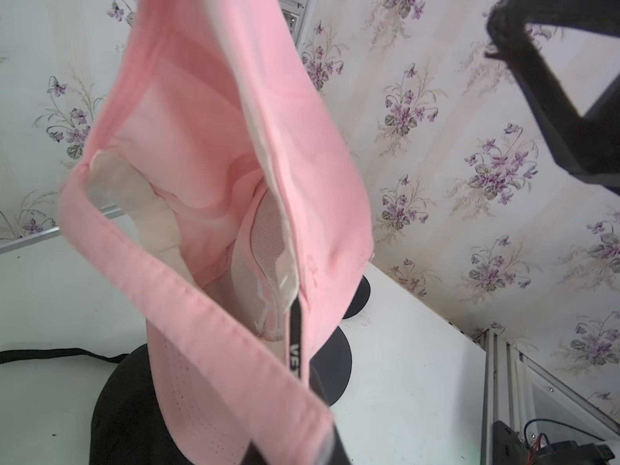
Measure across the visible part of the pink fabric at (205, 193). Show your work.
Actual span ≈ 15.1 cm
Endpoints: (131, 35), (324, 444)
Apparent span = √((324 - 131)² + (444 - 35)²) = 452 px
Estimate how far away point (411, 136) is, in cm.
59.1
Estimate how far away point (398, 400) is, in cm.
42.7
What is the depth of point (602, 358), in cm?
53.1
